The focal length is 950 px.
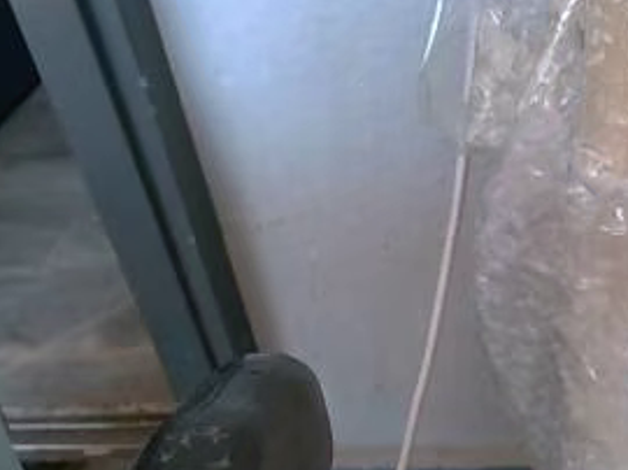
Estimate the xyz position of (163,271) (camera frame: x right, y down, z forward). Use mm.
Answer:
(-133, 34, 895)

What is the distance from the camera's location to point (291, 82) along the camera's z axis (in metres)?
0.84

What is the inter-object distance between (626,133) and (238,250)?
786mm

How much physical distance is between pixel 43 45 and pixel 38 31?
0.01m

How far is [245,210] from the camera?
2.987 ft

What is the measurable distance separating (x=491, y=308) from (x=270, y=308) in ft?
2.43

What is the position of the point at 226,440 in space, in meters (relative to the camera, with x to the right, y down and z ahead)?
(-0.007, 0.016, 0.076)

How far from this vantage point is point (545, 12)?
168 millimetres

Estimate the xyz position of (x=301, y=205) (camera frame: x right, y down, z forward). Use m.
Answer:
(-0.010, -0.025, 0.901)

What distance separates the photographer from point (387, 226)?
35.27 inches

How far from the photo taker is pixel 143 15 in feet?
2.62

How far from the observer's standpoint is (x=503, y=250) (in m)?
0.20

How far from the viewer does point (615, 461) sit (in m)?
0.20

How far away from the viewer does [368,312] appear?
945mm

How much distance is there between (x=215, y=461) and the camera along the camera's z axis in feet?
0.24
